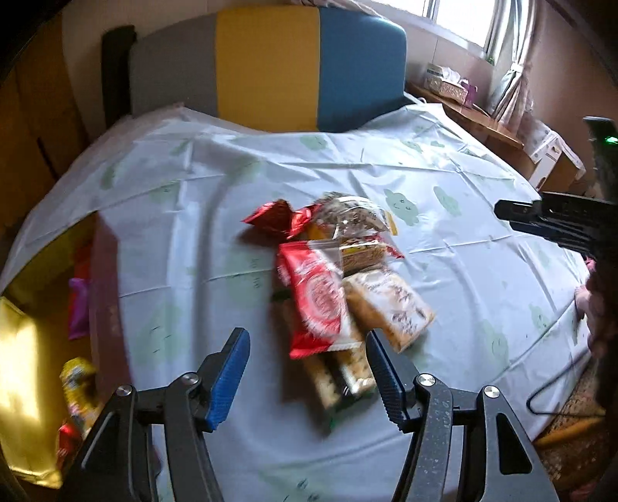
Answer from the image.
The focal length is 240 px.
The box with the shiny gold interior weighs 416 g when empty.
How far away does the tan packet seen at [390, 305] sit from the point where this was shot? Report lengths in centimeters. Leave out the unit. 17.4
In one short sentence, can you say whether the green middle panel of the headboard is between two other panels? The middle panel is yellow, not green, and it is between two other panels.
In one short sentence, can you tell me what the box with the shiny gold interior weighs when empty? It weighs 416 g when empty.
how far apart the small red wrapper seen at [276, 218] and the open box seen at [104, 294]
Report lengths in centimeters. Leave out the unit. 18.3
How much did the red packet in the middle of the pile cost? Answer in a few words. I can't tell its price.
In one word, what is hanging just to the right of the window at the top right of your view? Curtain
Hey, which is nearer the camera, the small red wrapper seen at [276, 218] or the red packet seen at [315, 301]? red packet
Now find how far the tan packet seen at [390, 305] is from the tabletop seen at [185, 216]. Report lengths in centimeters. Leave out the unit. 23.8
